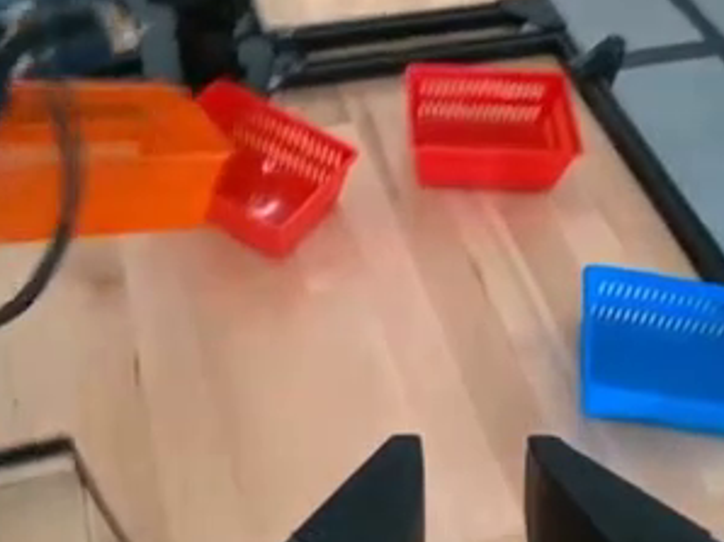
If this photo were flipped vertically, which side would the blue basket @ 686,365 be on, right or left? -> Right.
Was the camera aimed too far left to have the red basket @ 491,120 centred? -> Yes.
